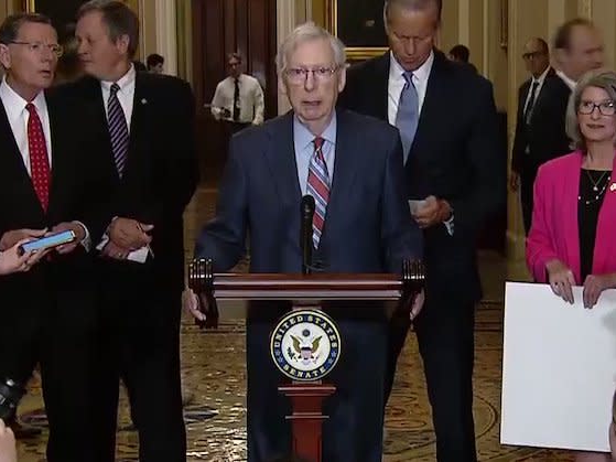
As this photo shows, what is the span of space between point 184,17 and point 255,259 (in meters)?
16.2

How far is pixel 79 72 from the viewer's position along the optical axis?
5011 mm

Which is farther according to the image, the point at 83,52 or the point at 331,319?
the point at 83,52

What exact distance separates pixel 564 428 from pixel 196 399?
295cm

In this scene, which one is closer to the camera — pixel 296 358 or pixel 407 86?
pixel 296 358

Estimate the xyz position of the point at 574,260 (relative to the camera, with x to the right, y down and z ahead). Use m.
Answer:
(0.87, 0.10, 4.25)

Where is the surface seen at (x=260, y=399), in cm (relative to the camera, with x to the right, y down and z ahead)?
(-13, 47, 360)

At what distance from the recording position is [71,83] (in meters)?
4.84

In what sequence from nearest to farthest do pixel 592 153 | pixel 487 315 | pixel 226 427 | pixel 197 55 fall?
1. pixel 592 153
2. pixel 226 427
3. pixel 487 315
4. pixel 197 55

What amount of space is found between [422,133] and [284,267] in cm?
95

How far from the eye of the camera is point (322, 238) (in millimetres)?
3619

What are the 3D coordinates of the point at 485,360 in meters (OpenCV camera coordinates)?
(1.02, 0.74, 7.48)

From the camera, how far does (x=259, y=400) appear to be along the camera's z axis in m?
3.60

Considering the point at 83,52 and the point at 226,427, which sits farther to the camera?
the point at 226,427

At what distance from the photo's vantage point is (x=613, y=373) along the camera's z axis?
399 cm

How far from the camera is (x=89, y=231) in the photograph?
4.49 meters

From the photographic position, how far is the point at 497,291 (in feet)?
32.3

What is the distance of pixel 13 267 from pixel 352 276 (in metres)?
1.35

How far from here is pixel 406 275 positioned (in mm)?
3110

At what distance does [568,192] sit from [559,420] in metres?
0.74

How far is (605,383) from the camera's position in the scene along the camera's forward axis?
13.1 ft

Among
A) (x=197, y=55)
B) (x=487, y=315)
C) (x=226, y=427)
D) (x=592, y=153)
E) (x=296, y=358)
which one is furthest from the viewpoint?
(x=197, y=55)

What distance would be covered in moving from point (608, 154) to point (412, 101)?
675 mm
